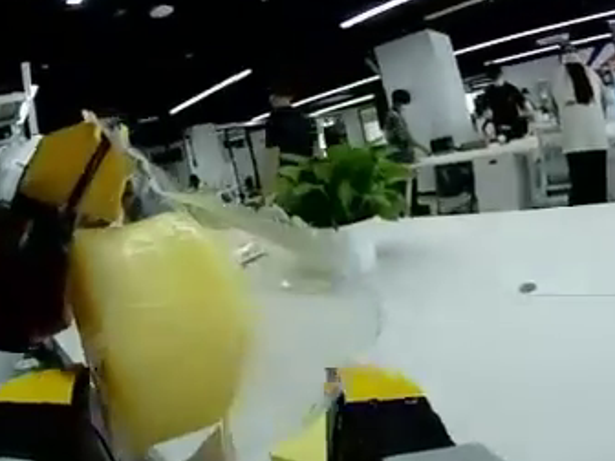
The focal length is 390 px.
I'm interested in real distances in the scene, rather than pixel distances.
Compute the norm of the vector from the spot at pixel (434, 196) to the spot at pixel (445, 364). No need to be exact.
In the real scene, the spot at pixel (434, 196) and the spot at pixel (445, 364) are separated by 3.61 meters, point to point.

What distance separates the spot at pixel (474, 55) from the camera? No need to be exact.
From the viewpoint of this photo, the spot at pixel (474, 55) is 6.06 meters away.

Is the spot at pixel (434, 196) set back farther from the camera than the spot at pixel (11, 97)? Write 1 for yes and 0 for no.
1

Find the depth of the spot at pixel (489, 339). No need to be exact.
The estimated depth of the spot at pixel (489, 339) from the camera is 0.52 meters.

